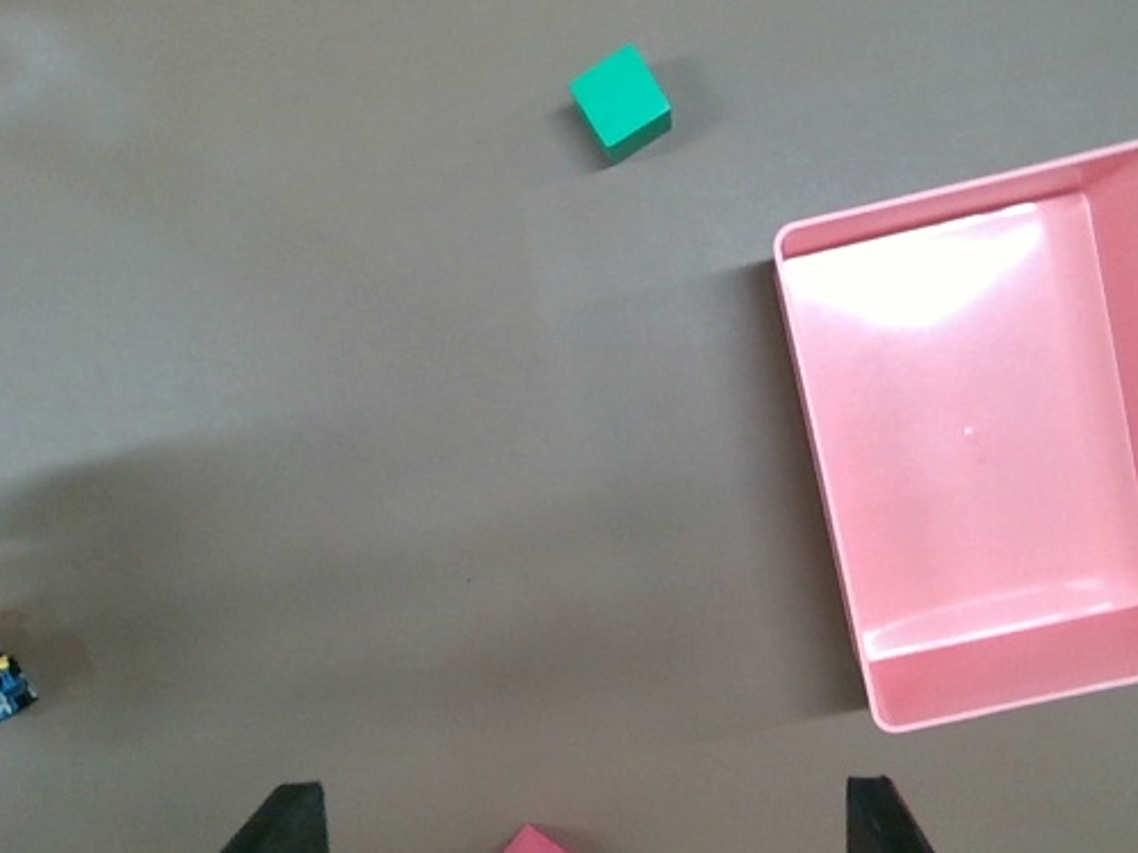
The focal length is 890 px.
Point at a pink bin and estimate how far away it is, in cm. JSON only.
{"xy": [1002, 347], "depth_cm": 61.8}
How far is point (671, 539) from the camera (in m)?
0.645
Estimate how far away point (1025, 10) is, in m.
0.588
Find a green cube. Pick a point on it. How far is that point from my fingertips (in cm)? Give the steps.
Where the fingertips would meet: pixel (588, 792), depth ≈ 16.4 cm
Green cube: pixel (619, 92), depth ≈ 56.2 cm
Forward = object depth − fingertip depth = 56.2 − 16.4 = 39.8 cm
Right of the fingertips ≈ -0.6 cm
Down from the fingertips ≈ -30.2 cm
Straight-line distance = √(forward² + right² + down²) = √(39.8² + (-0.6)² + (-30.2)²) = 50.0 cm
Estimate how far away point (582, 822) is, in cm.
67.5
